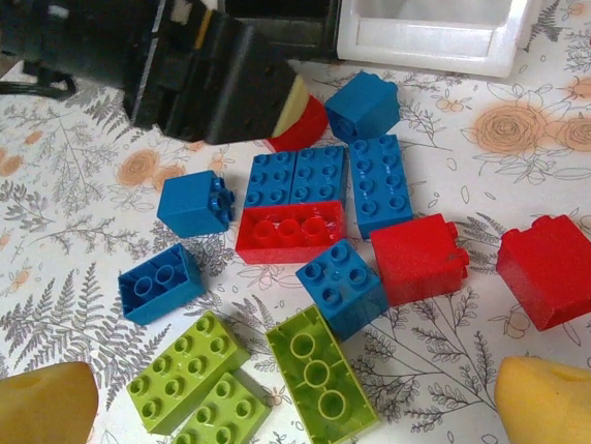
Should a gripper that must stay clear of the long red lego near column 558, row 275 avoid moving left from the blue lego near column 165, row 283, as seen by the camera? -> no
Turn the image upside down: which of the green lego near column 167, row 391 or the blue lego near column 165, row 283 would now appear lower? -> the blue lego
Suppose the long red lego near column 558, row 275 is pushed on its right side, camera view. Does it slide toward the green lego near column 167, row 391? -> yes
If the items were listed from top to bottom as they appear in the image, would the green lego near column 167, row 391 come before the blue lego near column 165, row 283? -> no
